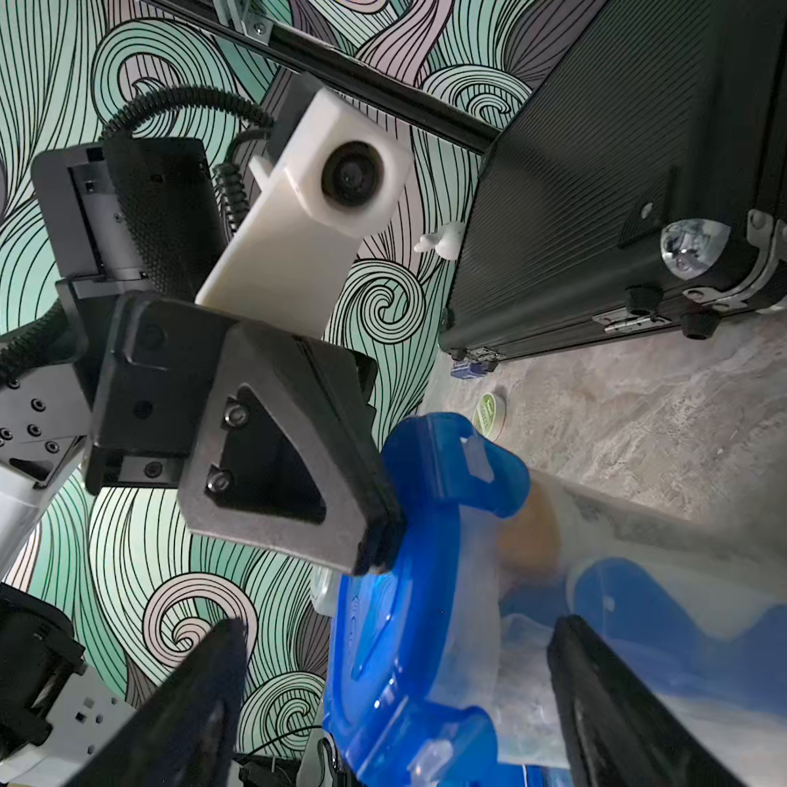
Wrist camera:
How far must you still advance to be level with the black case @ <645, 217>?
The black case @ <645, 217>: 0.137 meters.

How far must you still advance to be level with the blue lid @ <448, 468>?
The blue lid @ <448, 468>: 0.026 meters.

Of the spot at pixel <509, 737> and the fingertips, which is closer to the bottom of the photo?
The spot at pixel <509, 737> is nearer the bottom of the photo than the fingertips.

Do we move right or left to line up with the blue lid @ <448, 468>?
Right, no doubt.

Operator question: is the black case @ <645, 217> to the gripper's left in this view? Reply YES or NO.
NO

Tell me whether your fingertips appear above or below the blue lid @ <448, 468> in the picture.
In the picture, the fingertips are below the blue lid @ <448, 468>.

